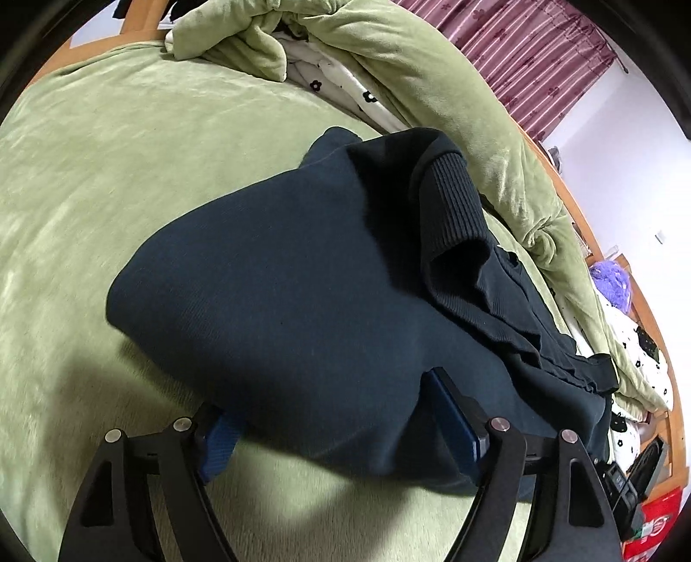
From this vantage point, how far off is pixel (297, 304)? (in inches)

Maybe 3.4 inches.

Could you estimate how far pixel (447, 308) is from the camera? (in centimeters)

Pixel (447, 308) sits about 12.2 centimeters away.

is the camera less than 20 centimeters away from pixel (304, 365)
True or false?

true

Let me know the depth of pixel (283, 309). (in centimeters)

It's roughly 8.3 centimeters from the lens.

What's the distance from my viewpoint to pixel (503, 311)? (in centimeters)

Close to 14.4 centimeters.

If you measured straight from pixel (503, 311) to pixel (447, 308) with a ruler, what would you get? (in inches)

Around 2.1 inches, point to point.

